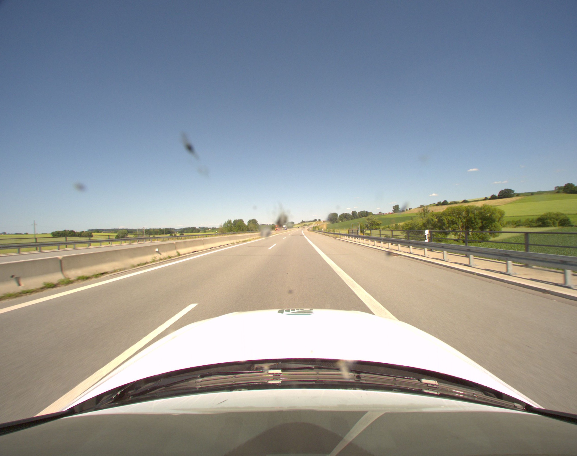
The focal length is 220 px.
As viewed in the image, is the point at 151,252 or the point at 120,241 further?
the point at 120,241

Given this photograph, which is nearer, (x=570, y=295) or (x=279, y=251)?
(x=570, y=295)

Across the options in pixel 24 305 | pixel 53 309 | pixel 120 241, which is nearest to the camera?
pixel 53 309

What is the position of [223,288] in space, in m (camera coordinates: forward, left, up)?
(5.56, 1.78, -1.58)

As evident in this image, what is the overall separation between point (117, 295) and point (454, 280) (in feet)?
28.7

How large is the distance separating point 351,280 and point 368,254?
6.46 metres

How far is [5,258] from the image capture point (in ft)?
48.7

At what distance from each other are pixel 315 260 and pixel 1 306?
923 centimetres

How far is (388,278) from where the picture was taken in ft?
21.0

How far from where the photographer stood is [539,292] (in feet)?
15.9

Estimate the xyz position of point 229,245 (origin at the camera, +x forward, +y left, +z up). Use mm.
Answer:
(20819, 6054, -1797)

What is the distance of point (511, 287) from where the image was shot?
530cm

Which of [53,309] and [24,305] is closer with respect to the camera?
[53,309]

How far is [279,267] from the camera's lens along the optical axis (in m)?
8.54

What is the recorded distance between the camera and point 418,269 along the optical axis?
7.73m

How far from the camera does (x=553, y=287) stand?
486 cm

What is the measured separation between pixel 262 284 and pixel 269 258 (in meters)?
5.32

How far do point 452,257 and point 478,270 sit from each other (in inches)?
102

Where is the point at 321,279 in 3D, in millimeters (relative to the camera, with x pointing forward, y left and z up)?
(6377, -840, -1547)

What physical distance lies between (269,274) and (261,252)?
7.17 m

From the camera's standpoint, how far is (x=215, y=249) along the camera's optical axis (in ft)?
56.0

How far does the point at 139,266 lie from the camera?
361 inches

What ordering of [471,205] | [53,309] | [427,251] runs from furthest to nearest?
[471,205], [427,251], [53,309]
